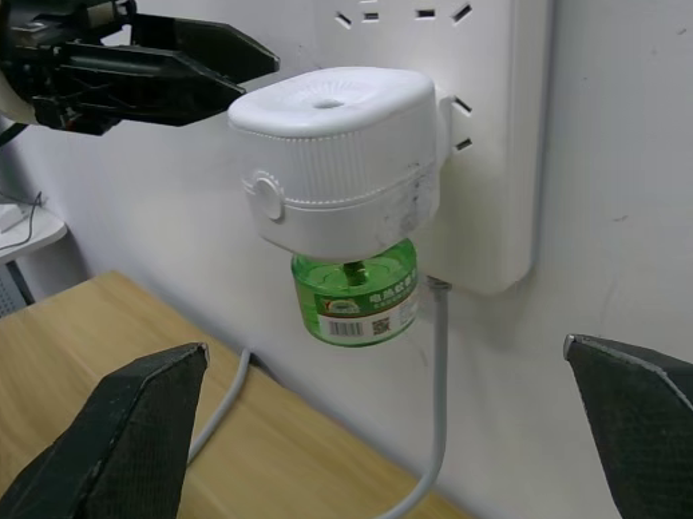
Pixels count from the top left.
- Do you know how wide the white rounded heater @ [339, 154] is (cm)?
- I'd say 5.8 cm.
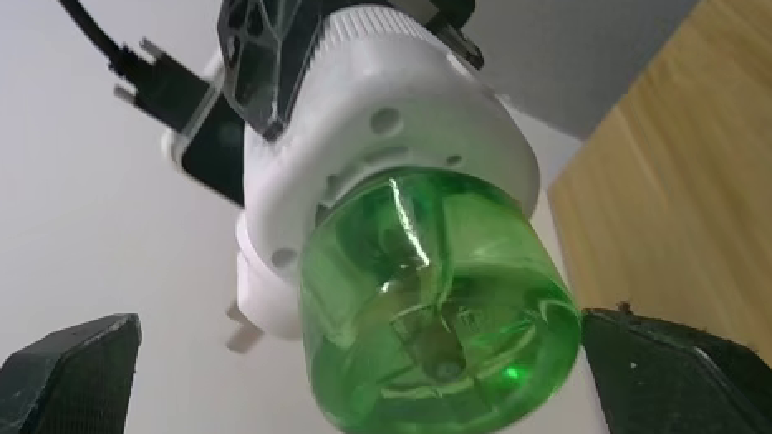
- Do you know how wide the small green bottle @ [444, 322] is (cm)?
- I'd say 4.2 cm.
